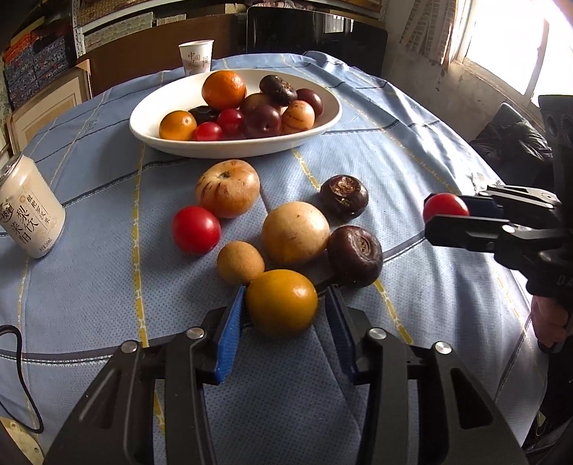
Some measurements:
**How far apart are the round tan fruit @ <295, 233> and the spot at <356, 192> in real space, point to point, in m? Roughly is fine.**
0.07

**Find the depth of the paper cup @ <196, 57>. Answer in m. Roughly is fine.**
0.32

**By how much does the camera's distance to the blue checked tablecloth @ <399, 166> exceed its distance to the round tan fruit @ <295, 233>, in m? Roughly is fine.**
0.10

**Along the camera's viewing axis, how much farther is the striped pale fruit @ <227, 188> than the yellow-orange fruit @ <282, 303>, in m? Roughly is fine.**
0.04

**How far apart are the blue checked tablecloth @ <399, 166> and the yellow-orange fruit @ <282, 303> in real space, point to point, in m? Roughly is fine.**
0.22

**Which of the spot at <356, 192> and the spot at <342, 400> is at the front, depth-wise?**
spot at <342, 400>

